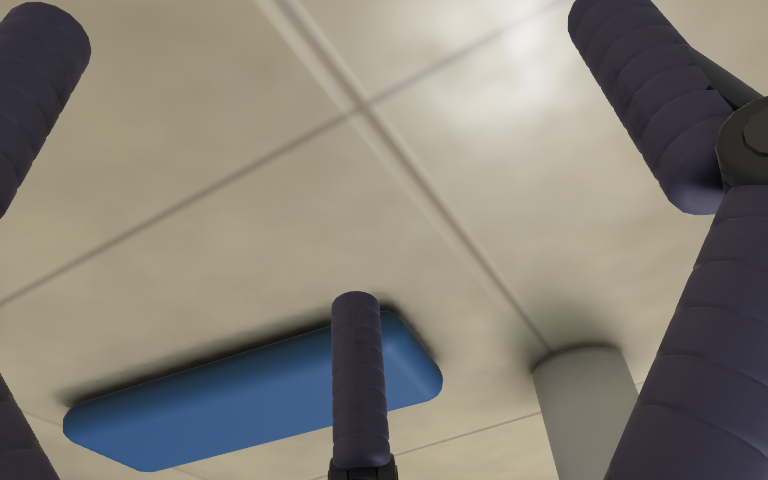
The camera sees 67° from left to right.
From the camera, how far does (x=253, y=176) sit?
28.1 centimetres

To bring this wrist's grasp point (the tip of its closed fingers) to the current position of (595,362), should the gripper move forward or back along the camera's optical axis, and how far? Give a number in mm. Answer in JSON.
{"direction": "forward", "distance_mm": 285}

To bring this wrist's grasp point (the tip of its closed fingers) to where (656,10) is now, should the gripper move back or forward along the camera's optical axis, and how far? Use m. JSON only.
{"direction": "back", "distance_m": 0.033}

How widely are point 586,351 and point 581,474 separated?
8.5 centimetres

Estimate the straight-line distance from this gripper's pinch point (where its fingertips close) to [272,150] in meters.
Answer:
0.150

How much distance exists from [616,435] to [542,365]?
73mm

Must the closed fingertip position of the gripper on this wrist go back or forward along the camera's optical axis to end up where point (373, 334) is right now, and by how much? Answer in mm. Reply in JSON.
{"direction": "forward", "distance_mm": 30}

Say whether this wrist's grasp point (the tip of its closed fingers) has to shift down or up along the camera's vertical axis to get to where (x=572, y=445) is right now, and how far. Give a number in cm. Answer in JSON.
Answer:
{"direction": "down", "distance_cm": 15.7}

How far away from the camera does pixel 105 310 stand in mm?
353

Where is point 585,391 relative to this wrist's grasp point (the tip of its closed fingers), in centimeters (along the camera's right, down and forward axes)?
(14.8, 12.5, 27.3)

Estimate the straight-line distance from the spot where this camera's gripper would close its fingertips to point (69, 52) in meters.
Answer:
0.054

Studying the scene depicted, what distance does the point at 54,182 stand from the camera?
0.275m

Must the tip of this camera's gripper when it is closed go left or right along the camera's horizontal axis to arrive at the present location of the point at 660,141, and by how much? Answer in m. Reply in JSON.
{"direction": "right", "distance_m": 0.047}

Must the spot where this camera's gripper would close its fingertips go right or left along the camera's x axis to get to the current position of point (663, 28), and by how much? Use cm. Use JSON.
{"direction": "right", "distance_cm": 5.2}

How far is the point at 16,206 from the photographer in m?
0.285

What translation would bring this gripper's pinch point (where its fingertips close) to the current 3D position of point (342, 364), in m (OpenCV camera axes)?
(-0.002, 0.053, 0.023)

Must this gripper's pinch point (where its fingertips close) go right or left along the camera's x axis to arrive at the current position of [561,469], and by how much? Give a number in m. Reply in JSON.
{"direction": "right", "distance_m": 0.129}

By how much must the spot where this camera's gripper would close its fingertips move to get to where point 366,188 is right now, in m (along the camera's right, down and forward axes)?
(0.000, -0.005, 0.165)

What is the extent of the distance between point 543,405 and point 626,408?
0.190 feet

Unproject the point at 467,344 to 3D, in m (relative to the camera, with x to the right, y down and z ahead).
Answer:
(0.059, 0.074, 0.414)
